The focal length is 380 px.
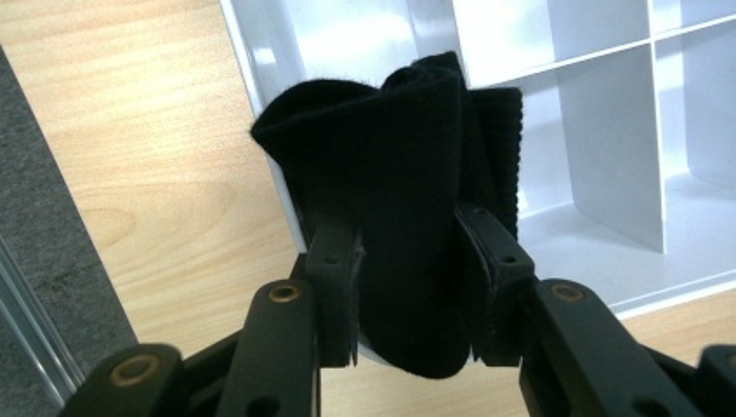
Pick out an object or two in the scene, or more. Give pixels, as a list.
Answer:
- black folded cloth (400, 157)

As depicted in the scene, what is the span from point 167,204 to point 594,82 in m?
0.190

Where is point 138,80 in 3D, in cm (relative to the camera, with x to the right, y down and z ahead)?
(-9.8, -5.4, 15.9)

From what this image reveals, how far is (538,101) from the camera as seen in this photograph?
0.175m

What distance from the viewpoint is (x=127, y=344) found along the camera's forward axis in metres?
0.886

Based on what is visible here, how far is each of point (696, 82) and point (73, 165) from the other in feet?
0.932

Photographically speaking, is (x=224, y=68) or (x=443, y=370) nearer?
(x=443, y=370)

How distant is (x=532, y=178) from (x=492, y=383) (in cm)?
11.9

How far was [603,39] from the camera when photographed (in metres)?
0.137

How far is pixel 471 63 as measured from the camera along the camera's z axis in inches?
6.62

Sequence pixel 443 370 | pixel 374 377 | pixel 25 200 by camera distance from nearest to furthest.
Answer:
pixel 443 370 < pixel 374 377 < pixel 25 200

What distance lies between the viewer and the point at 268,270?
0.185 meters

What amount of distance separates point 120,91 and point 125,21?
2.8cm

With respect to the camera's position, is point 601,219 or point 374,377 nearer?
point 601,219

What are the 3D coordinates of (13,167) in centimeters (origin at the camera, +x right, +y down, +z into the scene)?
(-72.6, -8.4, 76.4)

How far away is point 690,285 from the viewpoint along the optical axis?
4.75 inches

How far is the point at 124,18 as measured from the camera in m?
0.152

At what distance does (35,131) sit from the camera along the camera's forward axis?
74.4 centimetres
